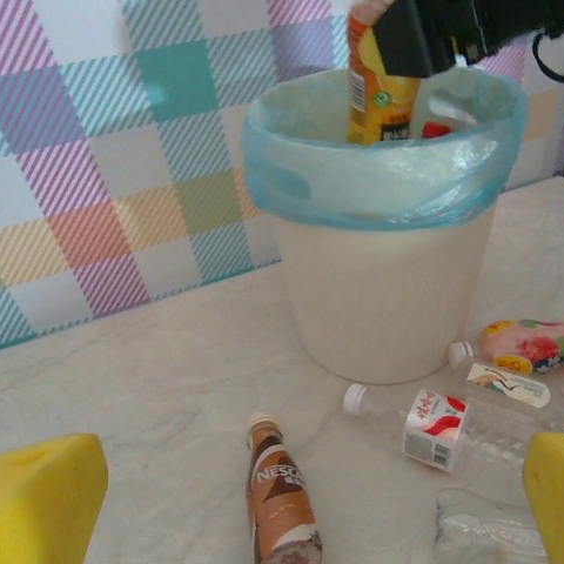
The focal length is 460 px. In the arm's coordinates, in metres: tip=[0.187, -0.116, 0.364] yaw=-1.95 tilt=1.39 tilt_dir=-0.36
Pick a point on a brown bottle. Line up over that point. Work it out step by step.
Brown bottle: pixel (282, 517)
Where the gripper would land: below the image
Offset right in the image ≈ -0.047 m
Offset up in the image ≈ 0.133 m
Image right, in the arm's axes = (cos(yaw), sin(yaw)) = (cos(-1.95), sin(-1.95)) = (-0.370, -0.929)
Image up, in the arm's axes = (-sin(yaw), cos(yaw)) = (0.929, -0.370)
Move = offset right · image right + offset up · image up = -0.047 · (-0.370, -0.929) + 0.133 · (0.929, -0.370) = (0.141, -0.006) m
Target = tip + move = (0.187, -0.116) + (0.141, -0.006) = (0.328, -0.122) m
Distance to move = √(0.141² + (-0.006)²) = 0.141 m
Lined up before moving (within 0.02 m)? 0.141 ≥ 0.02, so no
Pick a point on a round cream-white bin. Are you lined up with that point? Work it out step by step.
Round cream-white bin: pixel (381, 226)
Where the gripper would land: below the image
Offset right in the image ≈ 0.049 m
Offset up in the image ≈ 0.281 m
Image right, in the arm's axes = (cos(yaw), sin(yaw)) = (cos(-1.95), sin(-1.95)) = (-0.370, -0.929)
Image up, in the arm's axes = (-sin(yaw), cos(yaw)) = (0.929, -0.370)
Move = offset right · image right + offset up · image up = 0.049 · (-0.370, -0.929) + 0.281 · (0.929, -0.370) = (0.243, -0.149) m
Target = tip + move = (0.187, -0.116) + (0.243, -0.149) = (0.430, -0.265) m
Distance to move = √(0.243² + (-0.149)²) = 0.285 m
Lined up (within 0.02 m)? 0.285 ≥ 0.02, so no
